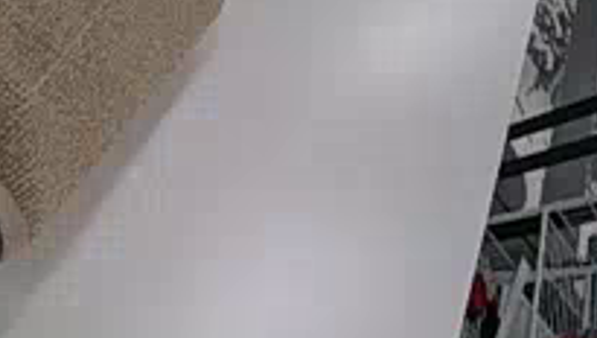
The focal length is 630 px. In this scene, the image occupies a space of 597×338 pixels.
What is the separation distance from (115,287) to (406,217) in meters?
0.218

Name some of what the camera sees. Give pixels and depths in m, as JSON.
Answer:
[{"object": "towel", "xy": [74, 1], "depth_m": 0.233}]

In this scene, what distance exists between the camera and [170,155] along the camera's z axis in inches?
11.17

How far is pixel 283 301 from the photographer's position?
1.018ft

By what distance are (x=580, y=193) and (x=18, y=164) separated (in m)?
3.090

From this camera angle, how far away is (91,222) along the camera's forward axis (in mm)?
243

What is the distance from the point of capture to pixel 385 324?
1.192ft

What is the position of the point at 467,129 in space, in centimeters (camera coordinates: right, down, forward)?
(12.5, -2.9, 50.9)

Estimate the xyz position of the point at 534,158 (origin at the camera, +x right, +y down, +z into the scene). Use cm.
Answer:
(80.3, -3.3, 236.2)

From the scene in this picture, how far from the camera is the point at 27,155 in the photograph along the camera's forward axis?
0.197 m

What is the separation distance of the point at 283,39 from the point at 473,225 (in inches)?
7.83

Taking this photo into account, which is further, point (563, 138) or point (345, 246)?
point (563, 138)

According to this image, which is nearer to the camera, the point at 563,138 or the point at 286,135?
the point at 286,135

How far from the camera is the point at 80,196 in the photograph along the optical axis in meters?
0.243

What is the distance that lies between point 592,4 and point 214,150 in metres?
4.262

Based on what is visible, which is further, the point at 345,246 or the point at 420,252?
the point at 420,252

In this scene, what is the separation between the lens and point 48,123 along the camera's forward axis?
0.208 m

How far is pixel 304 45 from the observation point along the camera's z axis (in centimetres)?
38.6
